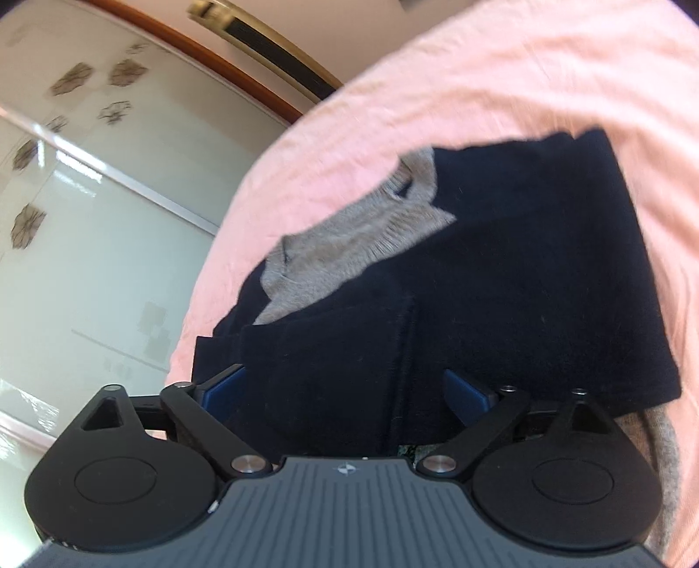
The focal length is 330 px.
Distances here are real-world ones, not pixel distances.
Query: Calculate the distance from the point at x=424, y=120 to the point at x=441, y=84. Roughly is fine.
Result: ~6 centimeters
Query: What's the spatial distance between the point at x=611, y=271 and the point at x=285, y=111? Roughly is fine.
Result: ~158 centimeters
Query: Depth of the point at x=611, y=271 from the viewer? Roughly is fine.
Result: ~10 centimeters
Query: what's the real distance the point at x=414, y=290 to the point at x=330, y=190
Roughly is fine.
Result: ~22 centimeters
